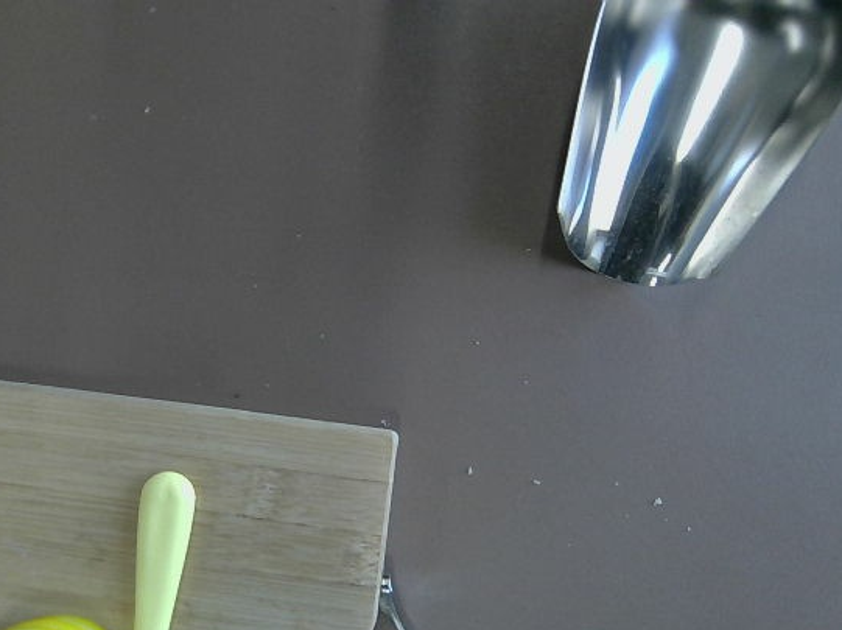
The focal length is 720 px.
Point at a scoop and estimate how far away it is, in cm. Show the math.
Location: (687, 105)
Edge pixels: (577, 105), (804, 151)
Span in the image = sqrt((804 - 577)^2 + (151 - 105)^2) = 232 px
Real span ≈ 9.1 cm
Depth = focal length * real span / span in the image = 720 * 9.1 / 232 = 28.2 cm
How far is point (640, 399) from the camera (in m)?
0.309
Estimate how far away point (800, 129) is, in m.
0.276
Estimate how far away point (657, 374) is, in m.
0.308
